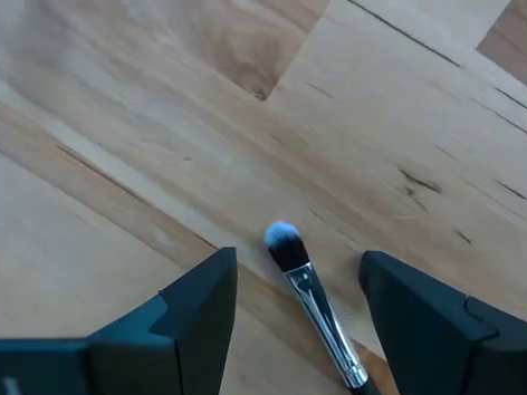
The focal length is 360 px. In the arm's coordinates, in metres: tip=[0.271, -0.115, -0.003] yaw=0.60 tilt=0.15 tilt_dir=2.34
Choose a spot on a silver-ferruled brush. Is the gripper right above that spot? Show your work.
Silver-ferruled brush: at (308, 292)
Where the gripper would land: (308, 266)
Error right in the image ≈ 0.000 m
Error up in the image ≈ -0.006 m
Image right, in the arm's axes = (cos(yaw), sin(yaw)) = (cos(0.60), sin(0.60)) = (0.825, 0.565)
Image up, in the arm's axes = (-sin(yaw), cos(yaw)) = (-0.565, 0.825)
Move = error right · image right + error up · image up = 0.000 · (0.825, 0.565) + (-0.006) · (-0.565, 0.825) = (0.003, -0.005) m
Goal = tip + move = (0.271, -0.115) + (0.003, -0.005) = (0.274, -0.120) m
Distance to move = √(0.003² + (-0.005)²) = 0.006 m
Lined up (within 0.02 m)? 0.006 < 0.02, so yes
